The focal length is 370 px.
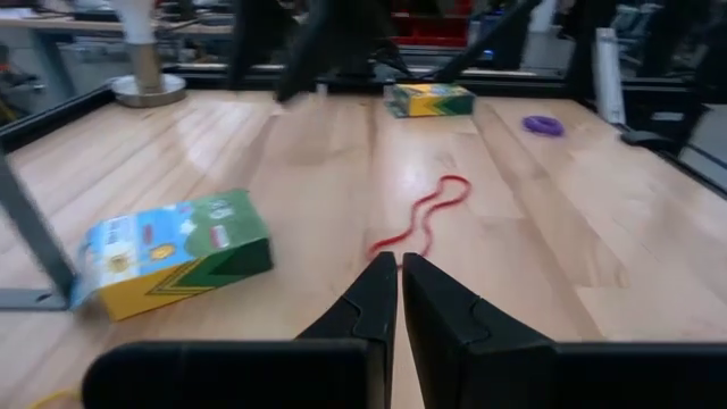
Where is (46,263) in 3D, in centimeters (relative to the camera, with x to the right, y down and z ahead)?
(-17.5, 3.0, 19.9)

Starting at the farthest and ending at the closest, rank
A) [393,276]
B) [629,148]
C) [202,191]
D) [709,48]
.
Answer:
[709,48]
[629,148]
[202,191]
[393,276]

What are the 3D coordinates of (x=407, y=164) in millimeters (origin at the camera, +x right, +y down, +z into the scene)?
(43, -46, 390)

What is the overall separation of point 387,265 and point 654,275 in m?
0.25

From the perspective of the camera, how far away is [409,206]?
32.1cm

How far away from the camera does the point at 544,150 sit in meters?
0.43

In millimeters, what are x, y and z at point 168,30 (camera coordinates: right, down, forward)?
(-896, -806, 1651)

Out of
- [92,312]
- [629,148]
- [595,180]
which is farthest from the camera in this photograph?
[629,148]

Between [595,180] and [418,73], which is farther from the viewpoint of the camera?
[418,73]

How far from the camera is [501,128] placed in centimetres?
47.9

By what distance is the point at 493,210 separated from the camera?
317mm

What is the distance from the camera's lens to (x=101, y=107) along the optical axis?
1.718 feet

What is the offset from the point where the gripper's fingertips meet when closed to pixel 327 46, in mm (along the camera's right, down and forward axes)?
(-32, -110, 95)

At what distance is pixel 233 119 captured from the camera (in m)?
0.49

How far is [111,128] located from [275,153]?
0.23 meters

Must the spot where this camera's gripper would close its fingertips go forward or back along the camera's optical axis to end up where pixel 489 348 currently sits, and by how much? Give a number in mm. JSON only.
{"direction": "back", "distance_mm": 54}

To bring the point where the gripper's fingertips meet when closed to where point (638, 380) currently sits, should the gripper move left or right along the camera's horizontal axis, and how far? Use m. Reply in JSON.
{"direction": "right", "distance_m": 0.017}

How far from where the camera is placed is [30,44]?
6.706 feet

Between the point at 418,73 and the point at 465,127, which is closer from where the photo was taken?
the point at 465,127

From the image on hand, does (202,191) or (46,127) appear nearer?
(202,191)

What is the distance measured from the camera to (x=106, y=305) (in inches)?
8.01

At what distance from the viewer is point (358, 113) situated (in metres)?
0.52

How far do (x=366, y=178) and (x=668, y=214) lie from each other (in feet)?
0.89

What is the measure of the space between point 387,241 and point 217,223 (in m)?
0.12

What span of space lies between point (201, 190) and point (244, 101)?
26.5cm

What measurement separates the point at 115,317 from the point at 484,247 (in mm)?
244

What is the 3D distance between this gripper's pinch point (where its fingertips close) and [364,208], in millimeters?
208
